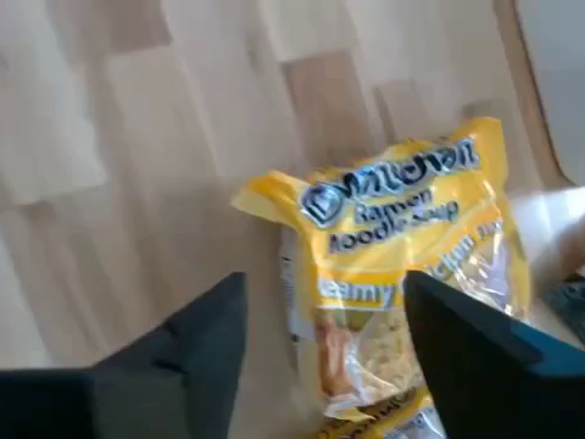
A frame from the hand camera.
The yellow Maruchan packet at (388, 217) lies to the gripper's right.
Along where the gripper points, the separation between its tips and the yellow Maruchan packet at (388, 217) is 5.3 cm.
